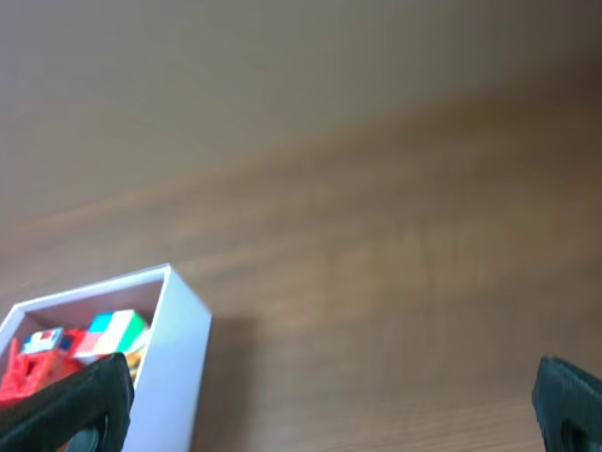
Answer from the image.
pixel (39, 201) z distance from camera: 78.8 centimeters
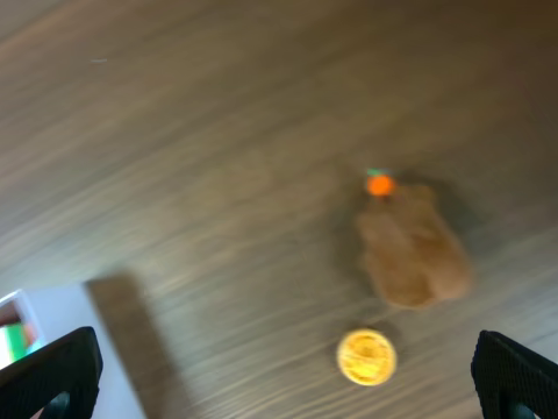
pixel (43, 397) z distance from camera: 7.5 centimeters
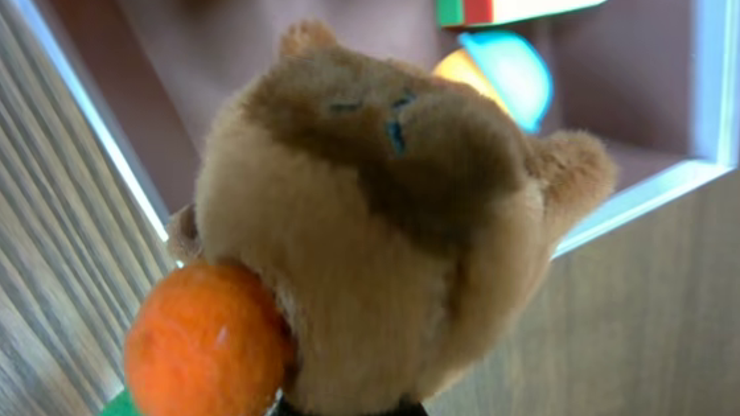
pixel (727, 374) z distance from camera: 37.9 centimeters
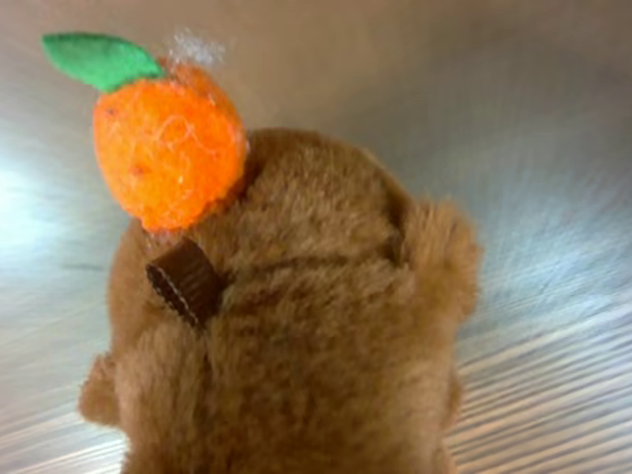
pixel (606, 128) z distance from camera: 16.9 centimeters
